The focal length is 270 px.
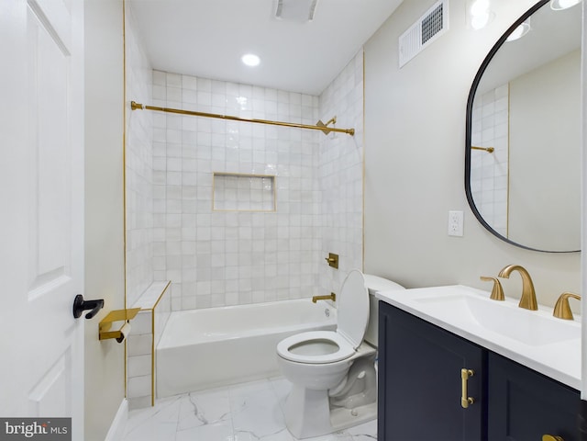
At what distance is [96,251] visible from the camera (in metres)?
1.22

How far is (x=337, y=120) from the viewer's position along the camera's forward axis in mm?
2562

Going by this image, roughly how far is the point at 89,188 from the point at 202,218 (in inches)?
58.8

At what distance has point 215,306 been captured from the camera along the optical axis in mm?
2650

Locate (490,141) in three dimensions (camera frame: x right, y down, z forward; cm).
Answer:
(88, -35, 121)

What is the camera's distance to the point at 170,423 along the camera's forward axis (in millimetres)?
1651

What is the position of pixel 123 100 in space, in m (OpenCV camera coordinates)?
(-1.00, -0.70, 1.60)

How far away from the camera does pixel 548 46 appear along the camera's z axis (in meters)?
1.02

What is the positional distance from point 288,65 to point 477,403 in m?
2.54

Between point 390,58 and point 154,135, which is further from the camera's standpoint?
point 154,135

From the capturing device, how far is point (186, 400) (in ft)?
6.11

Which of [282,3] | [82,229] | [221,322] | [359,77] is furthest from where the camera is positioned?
[221,322]

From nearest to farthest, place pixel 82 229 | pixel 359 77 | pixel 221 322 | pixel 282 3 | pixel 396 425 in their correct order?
pixel 82 229 → pixel 396 425 → pixel 282 3 → pixel 359 77 → pixel 221 322

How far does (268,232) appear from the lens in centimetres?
282

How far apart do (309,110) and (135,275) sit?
2301 mm

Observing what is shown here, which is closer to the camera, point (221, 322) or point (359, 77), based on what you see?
point (359, 77)

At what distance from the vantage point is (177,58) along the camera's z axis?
2.31 m

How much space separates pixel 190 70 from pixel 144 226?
4.86ft

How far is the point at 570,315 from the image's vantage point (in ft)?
2.87

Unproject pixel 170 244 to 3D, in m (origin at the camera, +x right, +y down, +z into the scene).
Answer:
(-1.15, 0.23, 2.54)

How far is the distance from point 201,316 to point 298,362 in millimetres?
1361

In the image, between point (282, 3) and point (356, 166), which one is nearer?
point (282, 3)

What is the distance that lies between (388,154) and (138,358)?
6.99 feet
